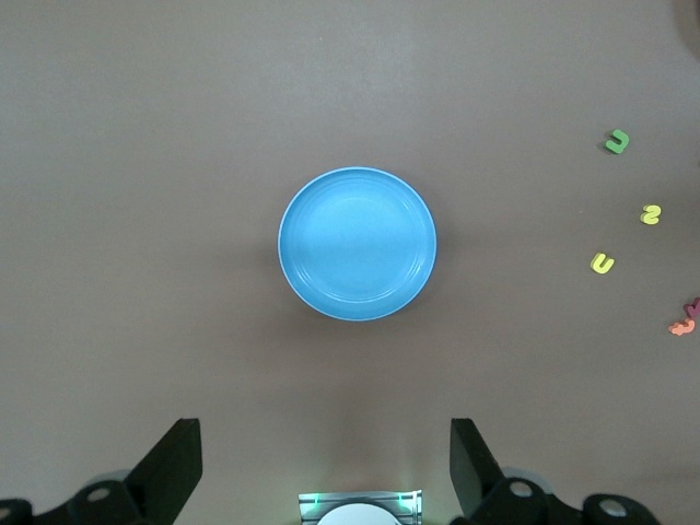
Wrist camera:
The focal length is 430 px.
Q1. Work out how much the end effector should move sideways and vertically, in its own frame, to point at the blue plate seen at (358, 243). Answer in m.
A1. Right by 0.016 m, up by 0.059 m.

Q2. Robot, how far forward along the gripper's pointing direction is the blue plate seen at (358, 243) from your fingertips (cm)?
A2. 38.8 cm.

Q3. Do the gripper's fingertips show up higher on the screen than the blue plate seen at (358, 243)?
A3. No.

